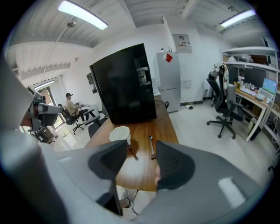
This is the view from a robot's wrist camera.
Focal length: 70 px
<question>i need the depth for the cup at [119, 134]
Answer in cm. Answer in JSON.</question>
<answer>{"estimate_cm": 34.5}</answer>
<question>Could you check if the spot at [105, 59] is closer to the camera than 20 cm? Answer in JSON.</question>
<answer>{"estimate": false}</answer>
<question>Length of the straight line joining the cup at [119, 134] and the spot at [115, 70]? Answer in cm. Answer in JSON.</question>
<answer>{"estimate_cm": 35.8}</answer>
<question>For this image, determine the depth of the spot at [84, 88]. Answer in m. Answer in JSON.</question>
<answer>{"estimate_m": 2.292}</answer>
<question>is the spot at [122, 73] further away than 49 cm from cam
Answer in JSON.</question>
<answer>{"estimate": false}</answer>
